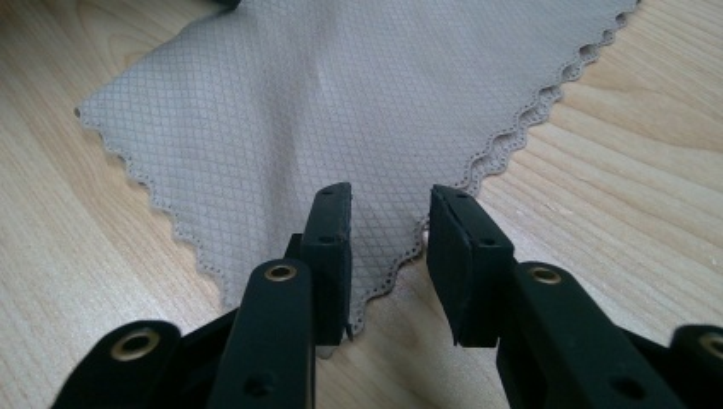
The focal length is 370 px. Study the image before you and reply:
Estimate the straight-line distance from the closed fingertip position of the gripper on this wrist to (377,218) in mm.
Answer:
6

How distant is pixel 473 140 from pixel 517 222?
3.2 cm

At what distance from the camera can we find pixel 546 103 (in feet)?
0.45

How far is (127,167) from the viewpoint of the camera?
0.401ft

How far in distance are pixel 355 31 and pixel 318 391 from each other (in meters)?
0.13

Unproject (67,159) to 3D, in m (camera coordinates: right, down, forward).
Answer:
(-0.102, -0.016, 0.127)

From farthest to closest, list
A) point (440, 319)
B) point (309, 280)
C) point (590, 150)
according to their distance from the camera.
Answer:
point (590, 150) > point (440, 319) > point (309, 280)

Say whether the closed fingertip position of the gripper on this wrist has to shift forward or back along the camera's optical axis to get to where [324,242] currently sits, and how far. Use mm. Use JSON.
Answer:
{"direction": "back", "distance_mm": 40}

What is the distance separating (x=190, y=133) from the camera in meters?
0.13

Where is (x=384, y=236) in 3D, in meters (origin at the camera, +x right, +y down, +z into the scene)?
(0.007, 0.010, 0.113)

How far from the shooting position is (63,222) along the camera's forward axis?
0.383 ft

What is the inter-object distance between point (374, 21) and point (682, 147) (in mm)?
125

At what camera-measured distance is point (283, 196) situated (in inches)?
4.72

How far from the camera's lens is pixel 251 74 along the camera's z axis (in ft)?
0.44

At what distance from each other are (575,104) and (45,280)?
18.5 cm

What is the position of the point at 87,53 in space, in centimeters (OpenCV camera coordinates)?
(-11.2, -6.2, 15.0)

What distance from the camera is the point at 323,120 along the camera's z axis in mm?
134

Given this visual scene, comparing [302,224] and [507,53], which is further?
[507,53]

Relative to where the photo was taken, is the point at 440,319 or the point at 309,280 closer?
the point at 309,280

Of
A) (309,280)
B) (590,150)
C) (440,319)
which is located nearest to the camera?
(309,280)

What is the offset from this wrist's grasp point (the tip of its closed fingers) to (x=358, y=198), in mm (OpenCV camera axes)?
(-9, -8, 7)

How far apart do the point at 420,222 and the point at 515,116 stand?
0.181 ft

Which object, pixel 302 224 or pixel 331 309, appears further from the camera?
pixel 302 224

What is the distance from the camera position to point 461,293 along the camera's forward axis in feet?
0.24

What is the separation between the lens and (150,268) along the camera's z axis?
0.362 ft

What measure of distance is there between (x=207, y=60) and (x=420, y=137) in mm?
83

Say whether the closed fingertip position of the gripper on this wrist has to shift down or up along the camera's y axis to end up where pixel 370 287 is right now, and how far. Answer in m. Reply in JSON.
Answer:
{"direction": "down", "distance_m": 0.017}
